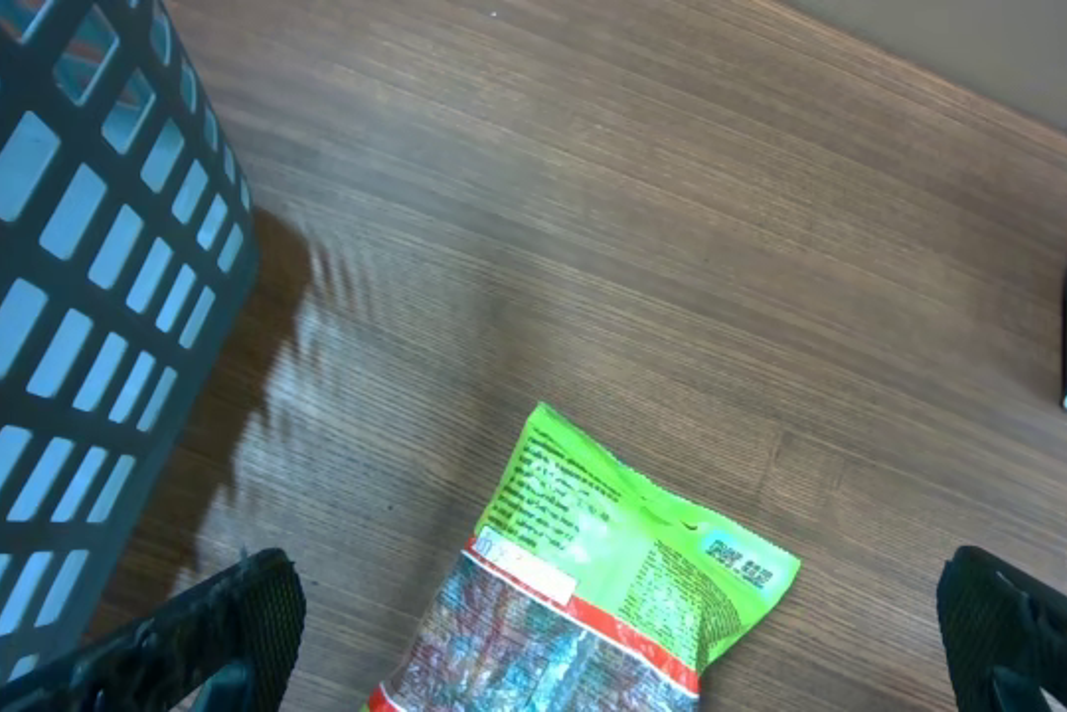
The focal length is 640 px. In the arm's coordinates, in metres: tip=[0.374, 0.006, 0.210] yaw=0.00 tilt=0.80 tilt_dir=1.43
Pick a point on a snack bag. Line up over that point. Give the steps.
Snack bag: at (611, 584)
Where the gripper would land: (555, 581)
Gap right in the picture ≈ 0.023 m
Gap up in the picture ≈ -0.001 m
Picture right, in the arm's axes = (cos(yaw), sin(yaw)) = (cos(0.00), sin(0.00)) = (1.000, 0.000)
Picture up, in the arm's axes = (-sin(yaw), cos(yaw)) = (0.000, 1.000)
Move = gap right × picture right + gap up × picture up = 0.023 × (1.000, 0.000) + (-0.001) × (0.000, 1.000) = (0.023, -0.001) m
Target = tip + move = (0.374, 0.006) + (0.023, -0.001) = (0.397, 0.005) m
Distance to move = √(0.023² + (-0.001)²) = 0.023 m
Lined up before the move (within 0.02 m)? 0.023 ≥ 0.02, so no
